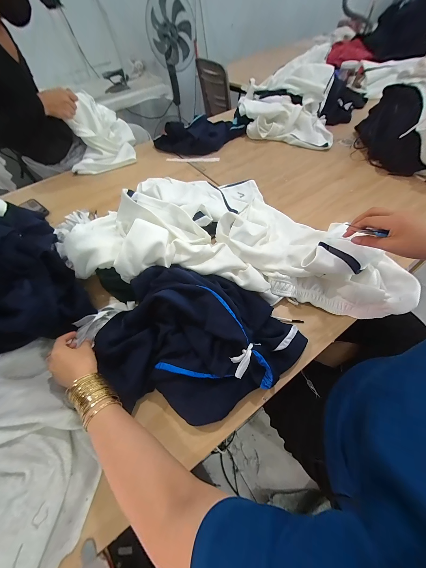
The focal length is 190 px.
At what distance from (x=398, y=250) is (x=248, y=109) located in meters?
0.938

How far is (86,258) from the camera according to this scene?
1.488 ft

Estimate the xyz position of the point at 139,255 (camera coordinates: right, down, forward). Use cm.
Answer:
(-15.9, -6.2, 42.1)

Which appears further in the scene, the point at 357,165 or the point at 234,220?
the point at 357,165

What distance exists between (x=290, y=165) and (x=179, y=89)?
1.947m

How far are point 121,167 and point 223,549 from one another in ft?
3.679

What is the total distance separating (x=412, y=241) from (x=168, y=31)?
7.853 ft

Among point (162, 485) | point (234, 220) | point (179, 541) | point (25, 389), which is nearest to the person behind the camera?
point (179, 541)

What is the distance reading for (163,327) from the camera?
386 millimetres

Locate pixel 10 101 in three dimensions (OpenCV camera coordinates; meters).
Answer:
(-0.688, -0.621, 0.658)

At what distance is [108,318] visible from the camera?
45.3 centimetres

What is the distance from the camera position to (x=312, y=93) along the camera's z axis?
33.27 inches

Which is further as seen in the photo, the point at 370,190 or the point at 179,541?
the point at 370,190

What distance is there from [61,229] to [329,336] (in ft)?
2.753

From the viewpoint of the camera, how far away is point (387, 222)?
31.8 cm

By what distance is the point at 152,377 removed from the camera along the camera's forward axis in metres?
0.364

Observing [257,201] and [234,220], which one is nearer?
[234,220]

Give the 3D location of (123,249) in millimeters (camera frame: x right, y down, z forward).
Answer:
(-188, -72, 406)

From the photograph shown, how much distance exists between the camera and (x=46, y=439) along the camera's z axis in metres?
0.326

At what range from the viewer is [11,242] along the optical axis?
40.8cm

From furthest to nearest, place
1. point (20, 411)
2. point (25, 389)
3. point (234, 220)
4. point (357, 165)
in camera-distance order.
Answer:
1. point (357, 165)
2. point (234, 220)
3. point (25, 389)
4. point (20, 411)

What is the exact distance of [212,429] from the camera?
356 millimetres

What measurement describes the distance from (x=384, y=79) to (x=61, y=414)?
5.996ft
